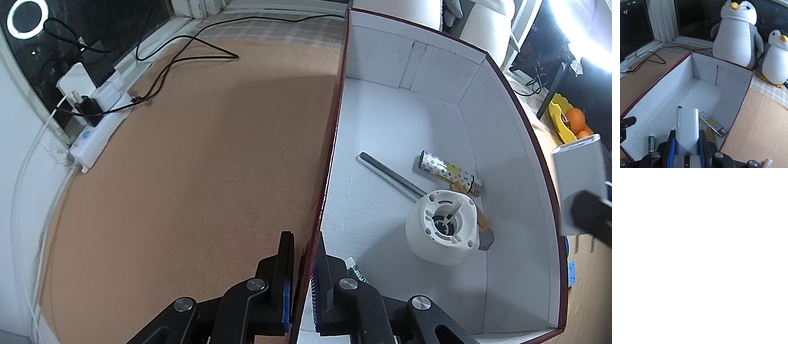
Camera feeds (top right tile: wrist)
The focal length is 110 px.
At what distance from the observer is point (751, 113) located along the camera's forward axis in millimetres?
302

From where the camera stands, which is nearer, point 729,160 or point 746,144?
point 729,160

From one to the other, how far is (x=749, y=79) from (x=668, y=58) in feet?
1.231

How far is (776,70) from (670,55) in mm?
468

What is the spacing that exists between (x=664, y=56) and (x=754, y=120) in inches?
18.61

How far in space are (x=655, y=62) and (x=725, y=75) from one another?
33.2 cm

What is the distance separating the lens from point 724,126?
10.72 inches

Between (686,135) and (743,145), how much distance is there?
203mm

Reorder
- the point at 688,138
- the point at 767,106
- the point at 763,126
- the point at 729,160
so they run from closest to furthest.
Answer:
1. the point at 729,160
2. the point at 688,138
3. the point at 763,126
4. the point at 767,106

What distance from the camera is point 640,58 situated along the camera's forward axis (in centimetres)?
52.8

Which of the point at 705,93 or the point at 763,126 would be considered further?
the point at 705,93

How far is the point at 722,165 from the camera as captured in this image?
0.059m

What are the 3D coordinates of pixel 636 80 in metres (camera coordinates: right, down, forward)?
(-0.266, -0.021, 0.397)

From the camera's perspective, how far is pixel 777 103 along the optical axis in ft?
1.095

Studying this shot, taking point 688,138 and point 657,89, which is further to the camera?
point 657,89

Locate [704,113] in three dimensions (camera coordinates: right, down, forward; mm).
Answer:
(2, 75, 286)

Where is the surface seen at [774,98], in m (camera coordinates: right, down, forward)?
(0.257, 0.040, 0.349)

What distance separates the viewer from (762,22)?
1.259 ft

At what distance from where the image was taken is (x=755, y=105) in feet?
1.061

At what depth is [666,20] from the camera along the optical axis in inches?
22.21

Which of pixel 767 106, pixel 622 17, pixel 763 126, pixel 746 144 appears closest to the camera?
pixel 746 144

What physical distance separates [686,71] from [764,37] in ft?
1.122

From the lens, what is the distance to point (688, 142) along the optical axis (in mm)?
96
